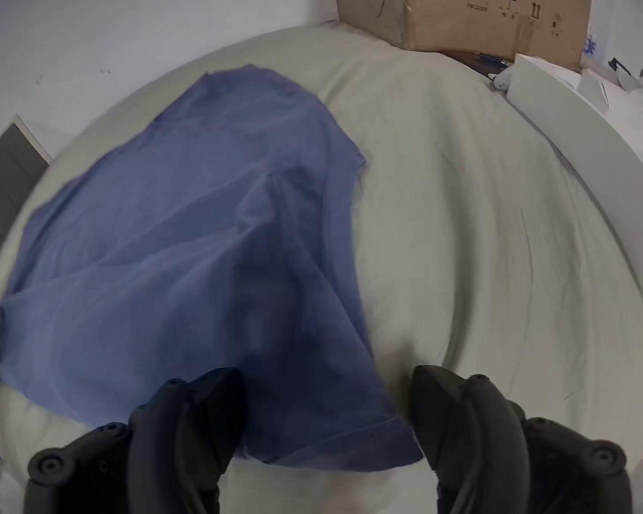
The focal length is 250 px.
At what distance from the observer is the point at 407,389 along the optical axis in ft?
0.31

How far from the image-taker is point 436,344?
0.327ft

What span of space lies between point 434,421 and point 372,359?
1.71 inches

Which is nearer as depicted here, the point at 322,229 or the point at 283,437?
the point at 283,437

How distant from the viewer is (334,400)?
0.251ft

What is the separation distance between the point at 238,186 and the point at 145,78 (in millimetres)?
1067

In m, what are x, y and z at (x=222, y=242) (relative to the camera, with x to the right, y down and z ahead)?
(-0.051, -0.007, 0.121)

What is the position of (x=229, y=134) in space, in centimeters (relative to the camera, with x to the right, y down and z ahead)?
(-8.8, -11.8, 21.2)

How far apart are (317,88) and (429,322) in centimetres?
27.0

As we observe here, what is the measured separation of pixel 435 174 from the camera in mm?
150

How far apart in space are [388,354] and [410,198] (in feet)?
0.30

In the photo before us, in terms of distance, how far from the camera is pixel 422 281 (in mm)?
116

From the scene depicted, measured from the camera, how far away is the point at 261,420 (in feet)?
0.25

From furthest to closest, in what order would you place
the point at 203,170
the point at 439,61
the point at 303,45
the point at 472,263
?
the point at 303,45 > the point at 439,61 > the point at 203,170 > the point at 472,263

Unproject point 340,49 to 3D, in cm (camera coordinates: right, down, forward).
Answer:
(3.3, -37.4, 34.9)

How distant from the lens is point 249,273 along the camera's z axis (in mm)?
113

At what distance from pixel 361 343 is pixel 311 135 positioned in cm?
15.8

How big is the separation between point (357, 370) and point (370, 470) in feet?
0.12

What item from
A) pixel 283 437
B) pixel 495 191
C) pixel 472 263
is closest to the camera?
pixel 283 437

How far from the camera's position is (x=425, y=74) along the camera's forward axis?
24.9 centimetres

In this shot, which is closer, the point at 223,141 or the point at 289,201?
the point at 289,201

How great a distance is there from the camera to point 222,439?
60mm

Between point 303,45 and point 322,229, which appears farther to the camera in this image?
point 303,45
